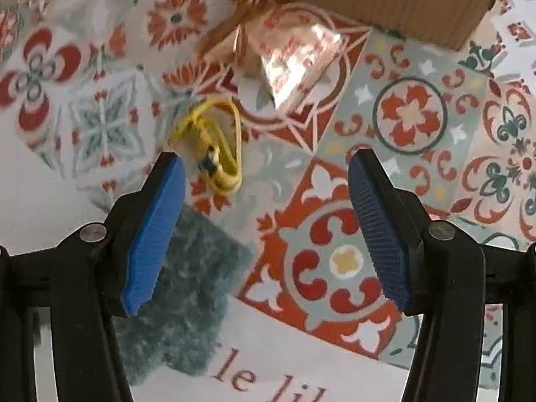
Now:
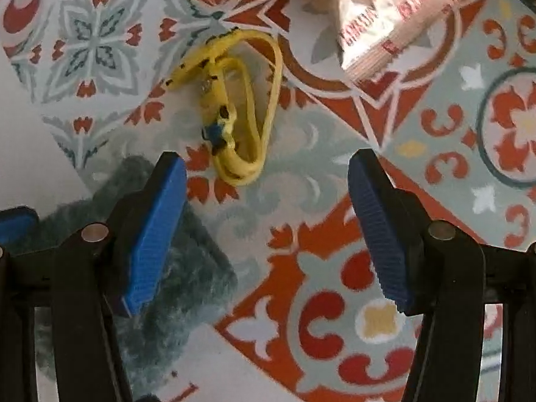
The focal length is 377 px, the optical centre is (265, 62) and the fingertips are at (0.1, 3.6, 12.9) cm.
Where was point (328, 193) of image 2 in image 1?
[287, 187]
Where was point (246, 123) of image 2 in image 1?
[226, 155]
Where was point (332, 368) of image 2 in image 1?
[326, 304]
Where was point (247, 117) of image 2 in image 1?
[225, 151]
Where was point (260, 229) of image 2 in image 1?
[250, 221]
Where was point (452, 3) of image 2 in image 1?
[340, 50]
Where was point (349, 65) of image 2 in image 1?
[280, 106]
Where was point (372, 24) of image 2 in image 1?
[288, 77]
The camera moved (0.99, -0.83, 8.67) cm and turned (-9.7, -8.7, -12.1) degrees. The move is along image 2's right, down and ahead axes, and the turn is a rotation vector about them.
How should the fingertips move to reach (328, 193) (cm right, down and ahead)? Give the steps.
Match in image 1: (287, 187)
Lens distortion: small
With the camera's turn undone = (287, 187) rotated by (9.7, 8.7, 12.1) degrees = (323, 129)
Parallax in y = 129 − 193 = -64 px
Pixels from centre = 129 − 62 = 67 px
Depth = (focal length × move down − pixels from centre × move ahead) / parallax = (377 × (-0.83) − 67 × 8.67) / (-64) = (-312.91 − 580.89) / (-64) = -893.8 / (-64) = 14.0 cm
Right of the camera ≈ 2.5 cm
Down from the camera ≈ 5.1 cm
From the fingertips = (right, down, depth) − fingertips = (2.5, 5.1, 14.0) − (0.1, 3.6, 12.9) = (2.4, 1.5, 1.1) cm
Would closing now pinch that exact spot? maybe
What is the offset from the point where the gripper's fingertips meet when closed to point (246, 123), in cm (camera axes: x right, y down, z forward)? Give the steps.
Match in image 1: (226, 155)
Lens distortion: small
With the camera's turn undone = (226, 155) rotated by (9.7, 8.7, 12.1) degrees = (272, 85)
Parallax in y = 85 − 123 = -38 px
Pixels from centre = 85 − 62 = 23 px
Depth = (focal length × move down − pixels from centre × move ahead) / parallax = (377 × (-0.83) − 23 × 8.67) / (-38) = (-312.91 − 199.41) / (-38) = -512.32 / (-38) = 13.5 cm
Right of the camera = (x − centre x) × depth / focal length = (246 − 265) × 13.5 / 377 = -0.7 cm
Down from the camera = (y − centre y) × depth / focal length = (123 − 62) × 13.5 / 377 = 2.2 cm
From the fingertips = (right, down, depth) − fingertips = (-0.7, 2.2, 13.5) − (0.1, 3.6, 12.9) = (-0.8, -1.4, 0.6) cm
Would closing now pinch that exact spot? maybe
